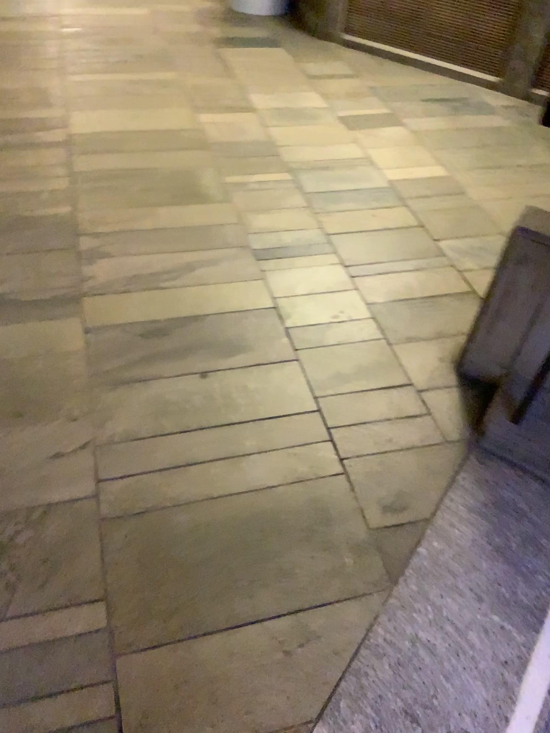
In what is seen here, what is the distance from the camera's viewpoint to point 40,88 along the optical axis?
10.2 feet

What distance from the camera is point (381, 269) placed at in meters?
2.21

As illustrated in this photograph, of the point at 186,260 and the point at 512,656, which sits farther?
the point at 186,260

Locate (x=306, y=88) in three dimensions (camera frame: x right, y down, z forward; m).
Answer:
(0.18, -1.50, 3.40)

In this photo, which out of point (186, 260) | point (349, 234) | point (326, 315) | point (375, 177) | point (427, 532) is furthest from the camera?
point (375, 177)

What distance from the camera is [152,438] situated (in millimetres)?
1579

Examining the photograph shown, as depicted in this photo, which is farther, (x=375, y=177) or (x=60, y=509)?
(x=375, y=177)

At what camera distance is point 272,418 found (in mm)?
1664

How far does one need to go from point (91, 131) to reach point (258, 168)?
810mm

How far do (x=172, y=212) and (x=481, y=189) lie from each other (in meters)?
1.36

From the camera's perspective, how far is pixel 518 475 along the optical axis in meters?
1.59

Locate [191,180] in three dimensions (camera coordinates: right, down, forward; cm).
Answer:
(-34, -75, 256)

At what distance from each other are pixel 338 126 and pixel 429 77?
37.3 inches

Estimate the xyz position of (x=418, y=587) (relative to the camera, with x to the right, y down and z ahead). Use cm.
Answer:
(32, 50, 135)

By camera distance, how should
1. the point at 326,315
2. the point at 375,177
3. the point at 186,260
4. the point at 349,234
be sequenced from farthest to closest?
the point at 375,177, the point at 349,234, the point at 186,260, the point at 326,315

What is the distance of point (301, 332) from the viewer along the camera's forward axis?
6.32 feet

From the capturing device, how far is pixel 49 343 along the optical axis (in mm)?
1804

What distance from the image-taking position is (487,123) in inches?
127

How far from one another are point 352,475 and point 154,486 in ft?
1.61

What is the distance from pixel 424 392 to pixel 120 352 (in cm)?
89

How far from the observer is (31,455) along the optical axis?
1513mm

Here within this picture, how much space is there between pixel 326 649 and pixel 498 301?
0.97 m

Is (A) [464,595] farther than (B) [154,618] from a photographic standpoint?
Yes
